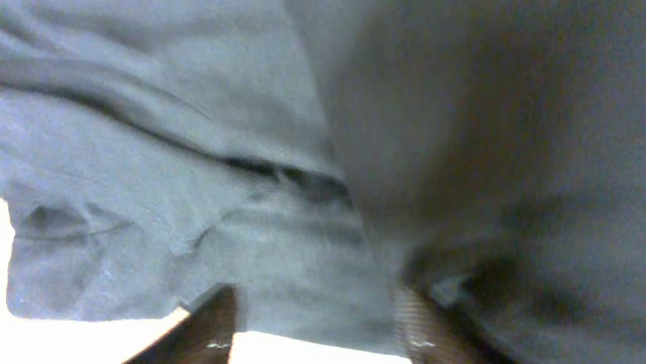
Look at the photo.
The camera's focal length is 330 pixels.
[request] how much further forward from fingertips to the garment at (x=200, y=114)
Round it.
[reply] 7 centimeters.
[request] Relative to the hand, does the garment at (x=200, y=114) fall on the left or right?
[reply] Left.
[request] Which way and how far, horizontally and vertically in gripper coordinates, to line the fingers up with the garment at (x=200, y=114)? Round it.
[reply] 5 centimeters left and 4 centimeters up.
